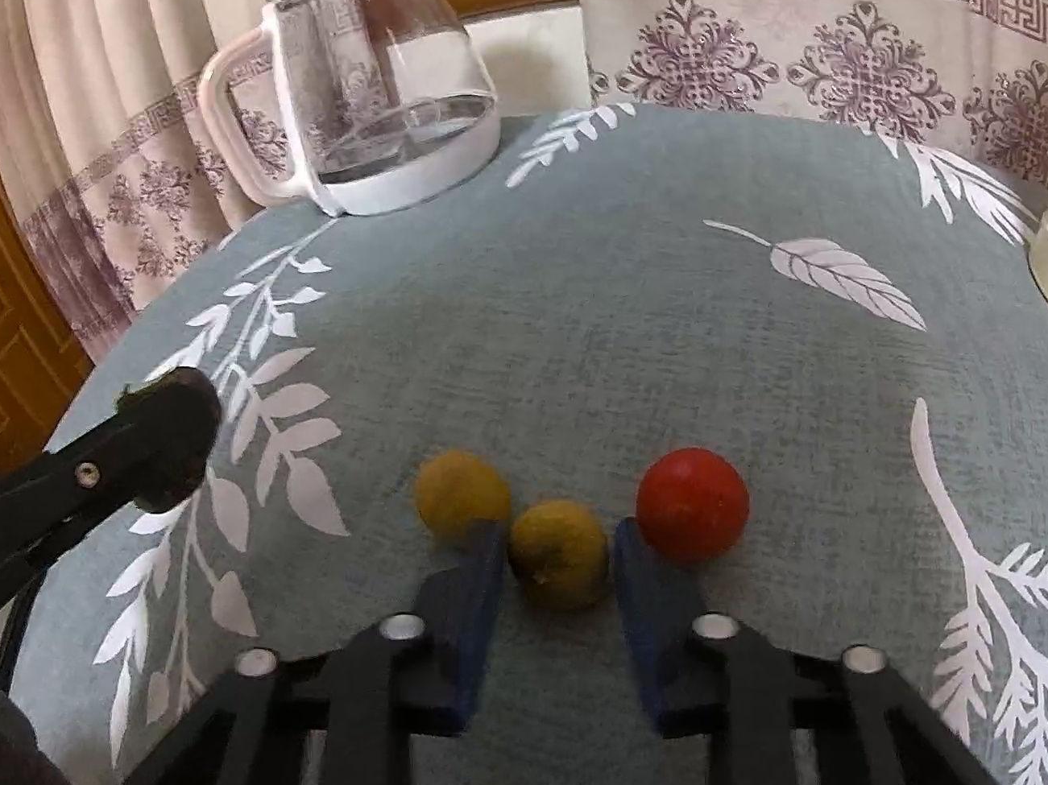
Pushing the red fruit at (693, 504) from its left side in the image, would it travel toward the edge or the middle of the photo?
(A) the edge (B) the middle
A
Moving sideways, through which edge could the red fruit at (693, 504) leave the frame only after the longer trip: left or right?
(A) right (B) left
B
